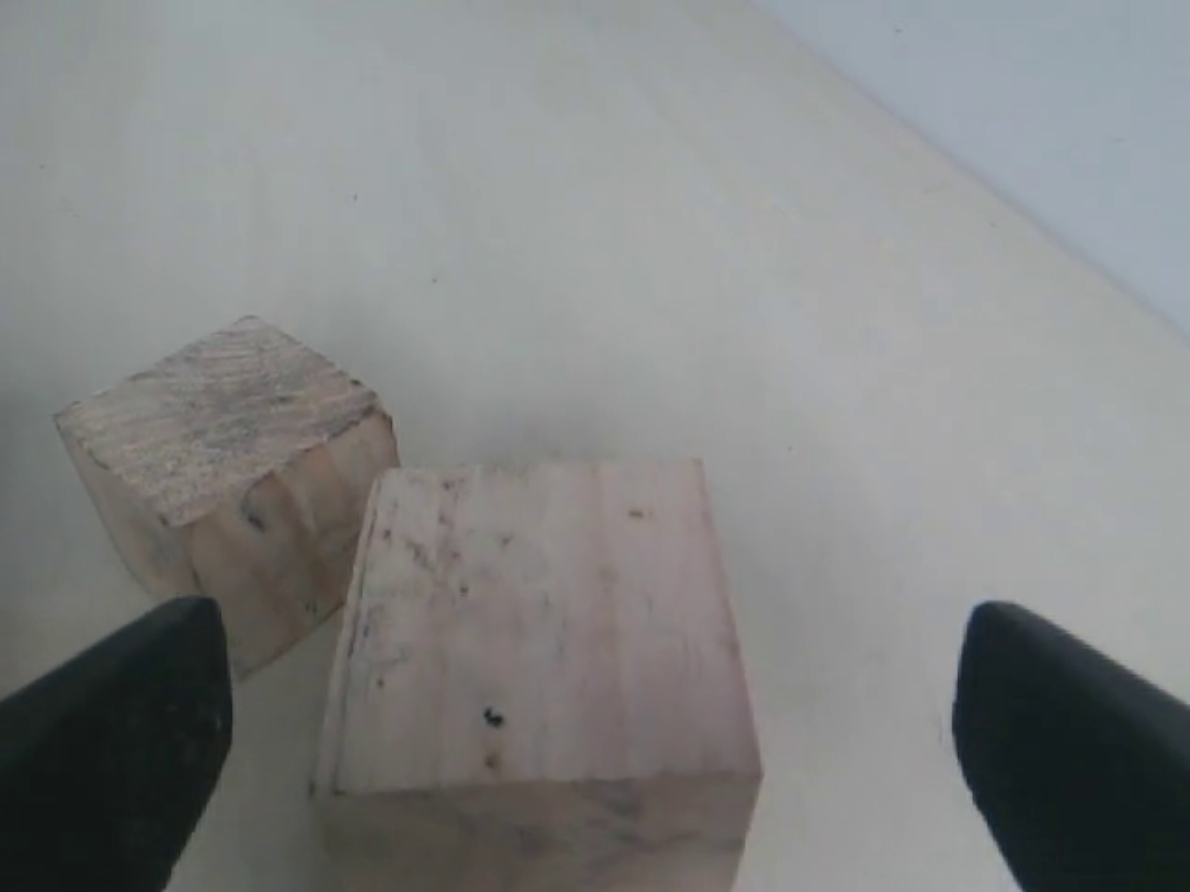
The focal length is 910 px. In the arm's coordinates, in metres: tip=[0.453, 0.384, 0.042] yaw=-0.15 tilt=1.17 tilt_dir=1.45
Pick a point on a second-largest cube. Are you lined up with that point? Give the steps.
Second-largest cube: at (542, 634)
Spot straight below the gripper: (590, 702)
Gap right in the image ≈ -0.008 m
Gap up in the image ≈ 0.011 m
Image right, in the arm's axes = (cos(yaw), sin(yaw)) = (cos(-0.15), sin(-0.15)) = (0.989, -0.149)
Image up, in the arm's axes = (-sin(yaw), cos(yaw)) = (0.149, 0.989)
Move = gap right × image right + gap up × image up = -0.008 × (0.989, -0.149) + 0.011 × (0.149, 0.989) = (-0.006, 0.012) m
New position = tip + move = (0.453, 0.384) + (-0.006, 0.012) = (0.447, 0.396) m
Length of the move = √((-0.006)² + 0.012²) = 0.013 m
Lined up (within 0.02 m)? 0.013 < 0.02, so yes
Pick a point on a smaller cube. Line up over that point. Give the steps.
Smaller cube: at (225, 467)
Spot straight below the gripper: (590, 702)
Gap right in the image ≈ -0.071 m
Gap up in the image ≈ 0.057 m
Image right, in the arm's axes = (cos(yaw), sin(yaw)) = (cos(-0.15), sin(-0.15)) = (0.989, -0.149)
Image up, in the arm's axes = (-sin(yaw), cos(yaw)) = (0.149, 0.989)
Move = gap right × image right + gap up × image up = -0.071 × (0.989, -0.149) + 0.057 × (0.149, 0.989) = (-0.062, 0.067) m
New position = tip + move = (0.453, 0.384) + (-0.062, 0.067) = (0.391, 0.451) m
Length of the move = √((-0.062)² + 0.067²) = 0.091 m
Lined up before the move (within 0.02 m)? 0.091 ≥ 0.02, so no
